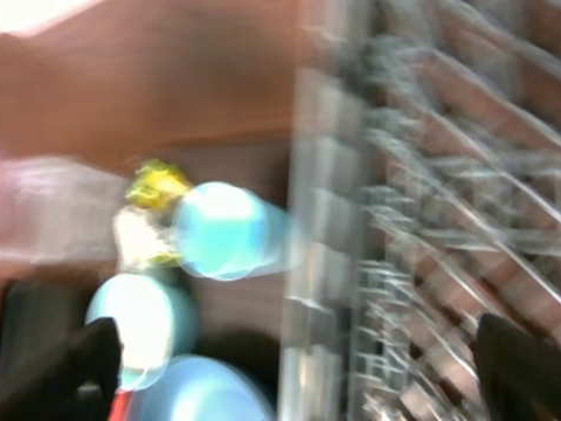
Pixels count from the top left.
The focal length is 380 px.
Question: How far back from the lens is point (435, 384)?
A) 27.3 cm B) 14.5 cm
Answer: A

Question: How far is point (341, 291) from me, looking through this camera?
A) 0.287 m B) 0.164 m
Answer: A

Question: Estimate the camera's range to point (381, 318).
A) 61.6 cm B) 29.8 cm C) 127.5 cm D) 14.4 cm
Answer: B

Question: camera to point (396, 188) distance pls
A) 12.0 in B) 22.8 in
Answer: A

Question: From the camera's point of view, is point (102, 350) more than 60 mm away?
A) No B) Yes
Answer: B

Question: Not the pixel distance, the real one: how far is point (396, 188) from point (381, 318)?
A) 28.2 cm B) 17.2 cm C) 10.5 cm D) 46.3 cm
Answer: C

